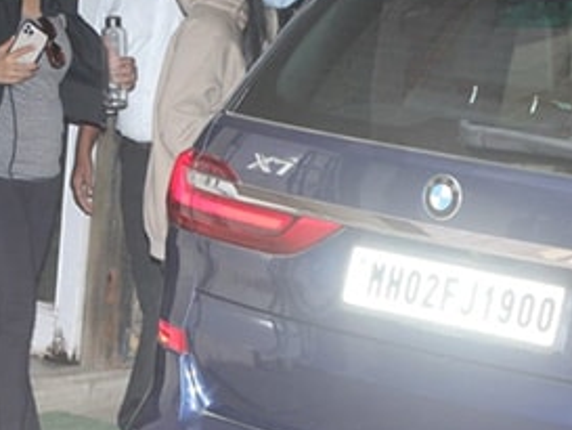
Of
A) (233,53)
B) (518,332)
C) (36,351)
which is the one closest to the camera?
(518,332)

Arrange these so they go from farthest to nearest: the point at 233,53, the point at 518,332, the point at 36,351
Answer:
the point at 36,351 > the point at 233,53 > the point at 518,332

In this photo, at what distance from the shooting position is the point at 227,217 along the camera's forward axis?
535cm

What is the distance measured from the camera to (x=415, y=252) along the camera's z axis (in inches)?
197

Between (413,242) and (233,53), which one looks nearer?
(413,242)

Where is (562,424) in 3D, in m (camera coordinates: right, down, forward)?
(0.53, 0.40, 4.82)

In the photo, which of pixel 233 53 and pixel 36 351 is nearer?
pixel 233 53

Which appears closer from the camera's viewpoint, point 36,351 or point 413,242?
point 413,242

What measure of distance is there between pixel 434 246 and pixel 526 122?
333 millimetres

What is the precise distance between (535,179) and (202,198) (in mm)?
832

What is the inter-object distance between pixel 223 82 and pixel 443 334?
8.21ft

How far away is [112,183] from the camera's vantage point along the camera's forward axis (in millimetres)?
9352

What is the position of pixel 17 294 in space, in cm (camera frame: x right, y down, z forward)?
(-79, 24, 741)

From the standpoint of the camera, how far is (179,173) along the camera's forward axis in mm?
5557

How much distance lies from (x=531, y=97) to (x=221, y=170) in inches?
27.5

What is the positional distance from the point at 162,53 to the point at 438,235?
3.33 meters

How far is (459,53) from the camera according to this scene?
5.28 m

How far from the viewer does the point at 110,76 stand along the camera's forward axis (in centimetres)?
772

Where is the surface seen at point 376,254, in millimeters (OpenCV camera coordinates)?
(181, 80, 5051)

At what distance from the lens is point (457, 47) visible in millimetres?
5284

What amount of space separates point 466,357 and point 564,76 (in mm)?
662

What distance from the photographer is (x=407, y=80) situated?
529 centimetres

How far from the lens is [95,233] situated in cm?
929
